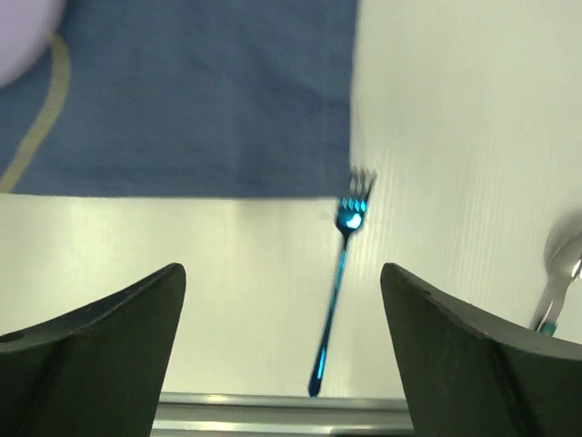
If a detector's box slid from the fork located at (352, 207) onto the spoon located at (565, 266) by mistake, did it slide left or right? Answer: Right.
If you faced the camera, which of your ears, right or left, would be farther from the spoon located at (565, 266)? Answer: Right.
